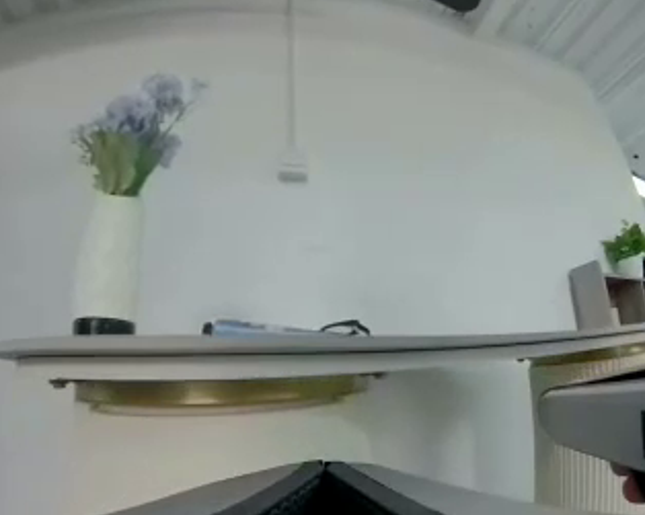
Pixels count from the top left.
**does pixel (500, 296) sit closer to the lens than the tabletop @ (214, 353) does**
no

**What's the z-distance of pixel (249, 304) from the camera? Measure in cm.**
~77.6 cm

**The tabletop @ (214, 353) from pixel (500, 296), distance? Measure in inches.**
~38.4 in

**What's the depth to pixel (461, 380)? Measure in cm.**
~78.7 cm

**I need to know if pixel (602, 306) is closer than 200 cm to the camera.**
yes

